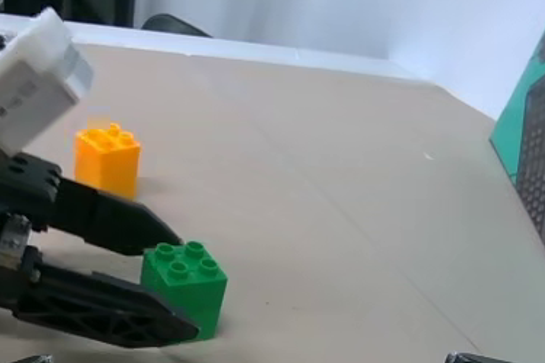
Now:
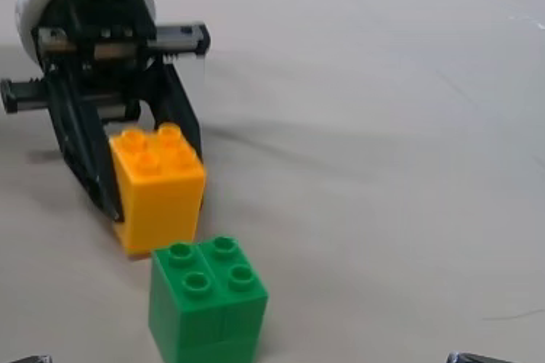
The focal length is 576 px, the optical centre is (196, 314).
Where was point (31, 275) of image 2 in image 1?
out of view
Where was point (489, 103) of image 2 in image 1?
[387, 229]
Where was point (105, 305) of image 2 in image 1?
out of view
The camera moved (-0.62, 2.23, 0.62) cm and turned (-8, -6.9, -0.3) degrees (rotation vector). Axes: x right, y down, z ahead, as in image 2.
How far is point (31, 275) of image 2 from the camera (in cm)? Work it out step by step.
Same point in image 1: out of view, so can't triangulate
Depth by eye: about 22.5 cm
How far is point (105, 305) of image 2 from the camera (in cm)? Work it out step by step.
Same point in image 1: out of view, so can't triangulate
Depth by eye: about 21.8 cm
